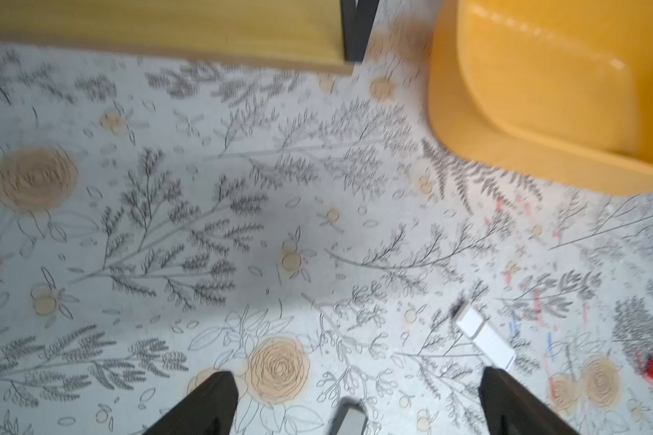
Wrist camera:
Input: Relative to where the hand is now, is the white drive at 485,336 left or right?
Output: Right!
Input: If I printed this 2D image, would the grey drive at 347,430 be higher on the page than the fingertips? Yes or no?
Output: No.
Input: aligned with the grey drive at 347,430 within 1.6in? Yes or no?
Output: No
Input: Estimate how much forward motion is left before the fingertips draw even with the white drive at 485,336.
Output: About 84mm.
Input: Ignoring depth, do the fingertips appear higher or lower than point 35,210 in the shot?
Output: Lower.
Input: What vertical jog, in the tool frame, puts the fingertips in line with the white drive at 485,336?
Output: Down 72mm.
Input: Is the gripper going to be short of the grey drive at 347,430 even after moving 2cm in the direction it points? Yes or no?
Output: Yes
